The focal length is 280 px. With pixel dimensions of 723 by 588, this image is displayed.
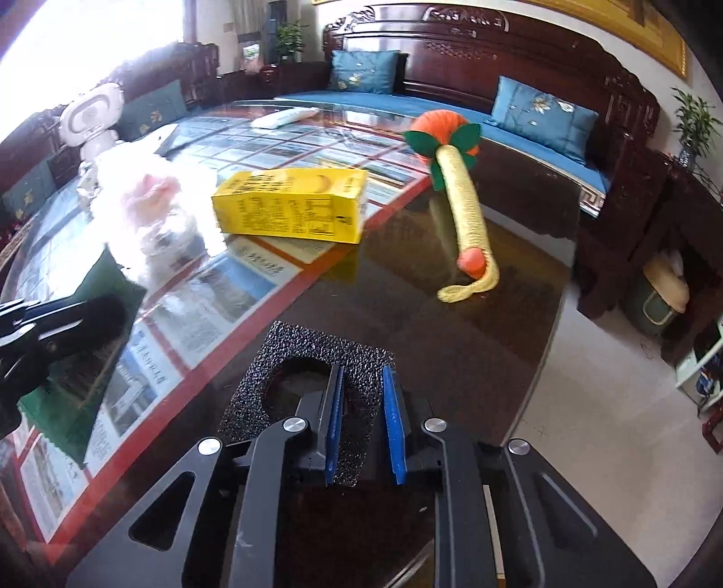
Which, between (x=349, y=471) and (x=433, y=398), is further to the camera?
(x=433, y=398)

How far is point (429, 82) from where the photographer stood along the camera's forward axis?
1159 millimetres

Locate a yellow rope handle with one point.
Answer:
(461,199)

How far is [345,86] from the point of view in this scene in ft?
4.454

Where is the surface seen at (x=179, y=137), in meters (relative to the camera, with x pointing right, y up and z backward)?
(-0.474, 0.436, -0.517)

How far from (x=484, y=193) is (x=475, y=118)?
109.2 cm

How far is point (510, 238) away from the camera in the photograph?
0.219 metres

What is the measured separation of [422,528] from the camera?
86 millimetres

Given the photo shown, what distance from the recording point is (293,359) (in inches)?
5.24

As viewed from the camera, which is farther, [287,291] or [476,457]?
[287,291]

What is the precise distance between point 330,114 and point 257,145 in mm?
246

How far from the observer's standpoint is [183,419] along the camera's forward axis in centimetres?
11.3

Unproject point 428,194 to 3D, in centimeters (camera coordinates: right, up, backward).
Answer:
(6.9, 11.0, -26.1)

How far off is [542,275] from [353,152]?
28.5 cm

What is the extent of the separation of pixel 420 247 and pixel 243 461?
18.1 cm

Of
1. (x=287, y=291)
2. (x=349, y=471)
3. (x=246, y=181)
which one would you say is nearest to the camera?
(x=349, y=471)

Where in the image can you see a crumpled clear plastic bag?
(149,195)

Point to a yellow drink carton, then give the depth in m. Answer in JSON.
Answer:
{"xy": [294, 204], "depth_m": 0.183}

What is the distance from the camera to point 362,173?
192mm

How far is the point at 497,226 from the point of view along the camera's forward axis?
0.754 ft
